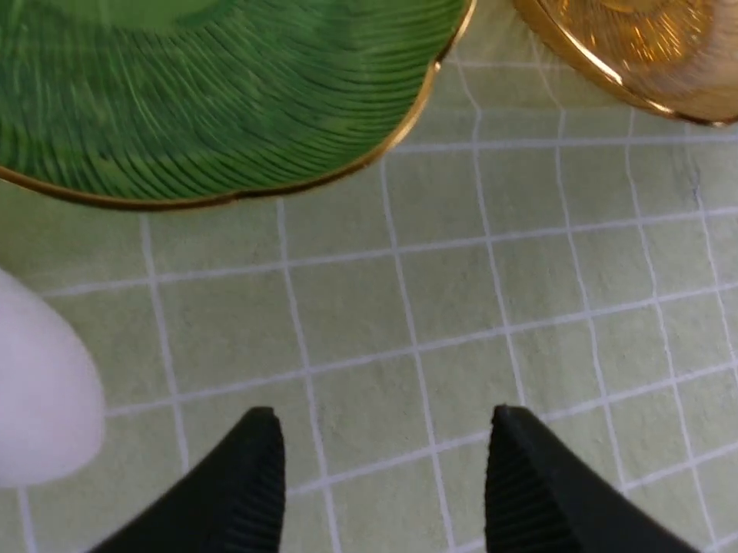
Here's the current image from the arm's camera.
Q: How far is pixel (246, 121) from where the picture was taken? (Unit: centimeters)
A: 25.4
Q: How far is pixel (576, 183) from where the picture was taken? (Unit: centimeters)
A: 33.2
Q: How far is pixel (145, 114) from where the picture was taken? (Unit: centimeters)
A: 23.8
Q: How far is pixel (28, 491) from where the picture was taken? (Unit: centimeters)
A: 21.0
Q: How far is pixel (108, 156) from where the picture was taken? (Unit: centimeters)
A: 22.5
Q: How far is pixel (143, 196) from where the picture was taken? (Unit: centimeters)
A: 21.2
